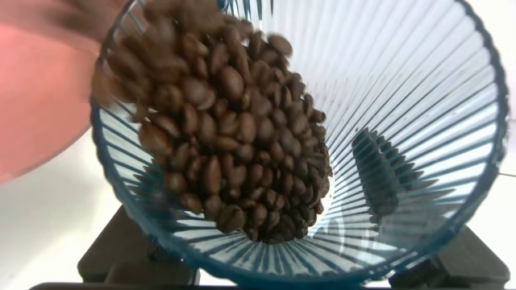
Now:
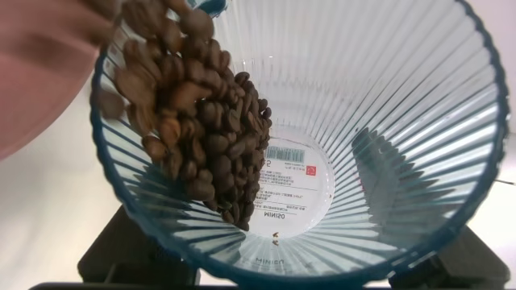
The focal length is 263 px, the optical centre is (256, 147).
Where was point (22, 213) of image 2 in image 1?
[65, 222]
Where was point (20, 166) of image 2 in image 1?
[62, 180]
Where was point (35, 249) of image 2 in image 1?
[77, 256]
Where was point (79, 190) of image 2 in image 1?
[114, 203]
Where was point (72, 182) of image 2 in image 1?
[108, 195]
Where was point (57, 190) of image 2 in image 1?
[94, 202]
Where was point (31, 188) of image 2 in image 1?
[72, 199]
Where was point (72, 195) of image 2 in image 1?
[108, 207]
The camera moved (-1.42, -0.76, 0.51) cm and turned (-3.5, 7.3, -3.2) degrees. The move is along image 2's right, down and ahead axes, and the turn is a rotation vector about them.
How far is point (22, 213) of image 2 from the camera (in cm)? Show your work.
Same point in image 1: (65, 222)
Lens distortion: small
Without the rotation = (65, 222) rotated by (3.5, -7.3, 3.2) degrees = (8, 199)
Disparity in x = 8 - 22 = -14 px
Pixels from centre = 8 - 256 = -248 px
Depth = (focal length · move right - pixels from centre · move ahead) / disparity = (263 · (-1.42) - (-248) · 0.51) / (-14) = (-373.46 - (-126.48)) / (-14) = -246.98 / (-14) = 17.6 cm
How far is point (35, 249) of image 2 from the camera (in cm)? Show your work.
Same point in image 1: (77, 256)
Lens distortion: small
Without the rotation = (77, 256) rotated by (3.5, -7.3, 3.2) degrees = (22, 236)
Disparity in x = 22 - 35 = -13 px
Pixels from centre = 22 - 256 = -234 px
Depth = (focal length · move right - pixels from centre · move ahead) / disparity = (263 · (-1.42) - (-234) · 0.51) / (-13) = (-373.46 - (-119.34)) / (-13) = -254.12 / (-13) = 19.5 cm
